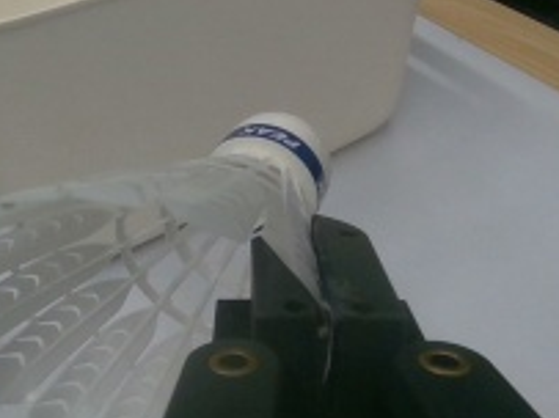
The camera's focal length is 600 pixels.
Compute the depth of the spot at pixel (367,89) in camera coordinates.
That's 0.340 meters.
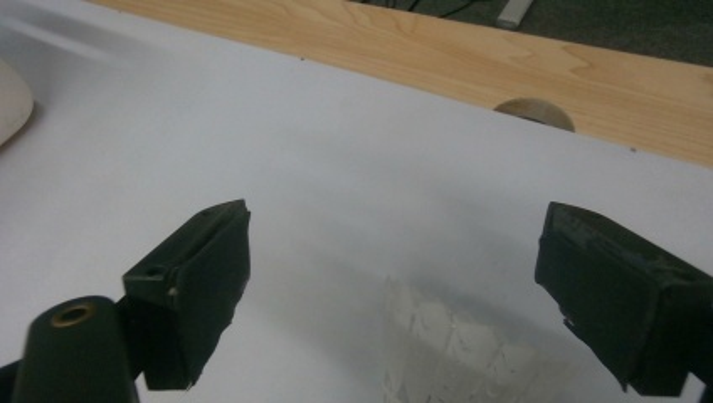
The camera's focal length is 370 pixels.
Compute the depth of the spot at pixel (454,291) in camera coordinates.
That's 0.160 meters.
